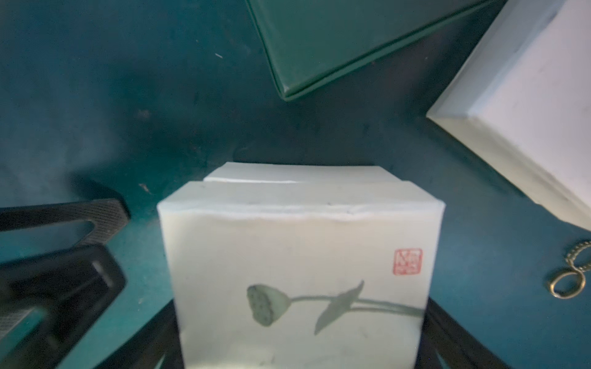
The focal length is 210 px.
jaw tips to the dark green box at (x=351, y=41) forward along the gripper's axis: 2 centimetres.
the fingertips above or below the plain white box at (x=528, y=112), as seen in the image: Below.
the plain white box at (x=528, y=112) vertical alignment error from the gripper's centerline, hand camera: 7 centimetres up.
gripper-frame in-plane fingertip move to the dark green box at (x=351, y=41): 2 centimetres right and 10 centimetres up.
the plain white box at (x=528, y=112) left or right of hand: Right.
